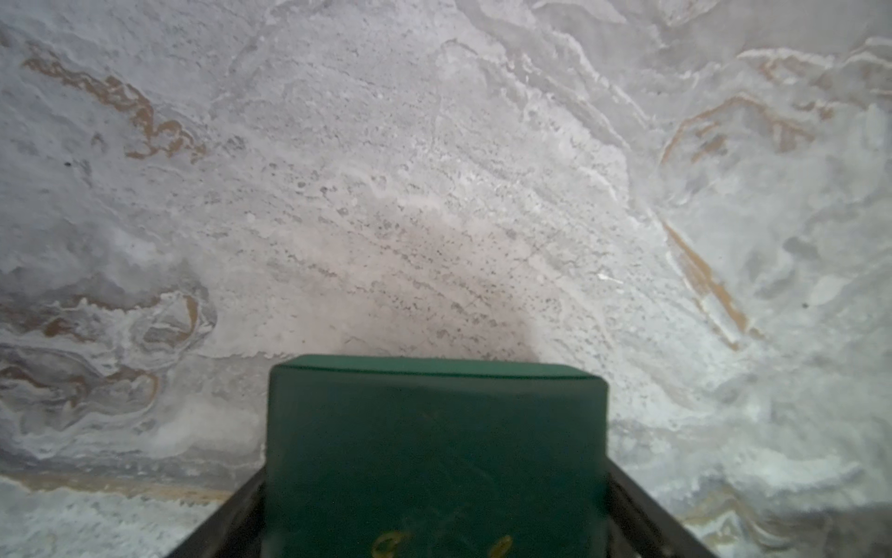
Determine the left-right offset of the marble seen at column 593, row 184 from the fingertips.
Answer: Right 58 mm
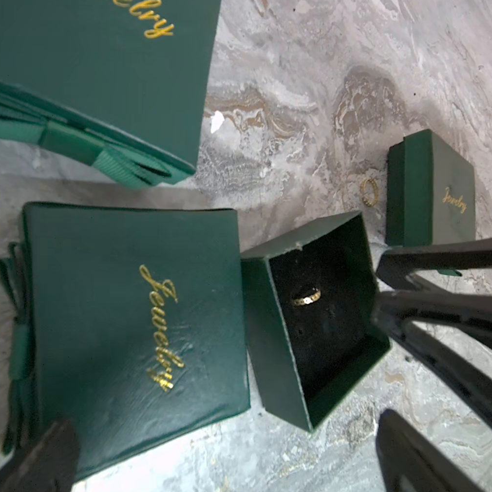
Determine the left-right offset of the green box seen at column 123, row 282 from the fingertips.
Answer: Left 36 mm
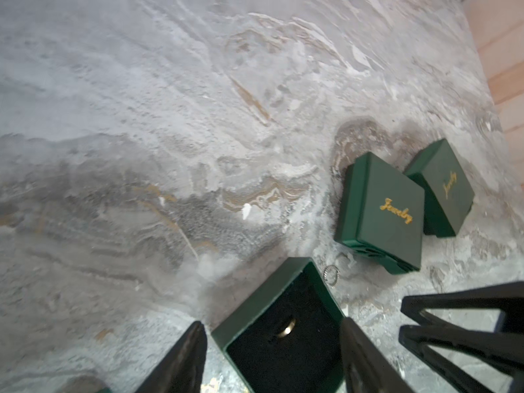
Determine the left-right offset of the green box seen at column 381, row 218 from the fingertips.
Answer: Right 97 mm
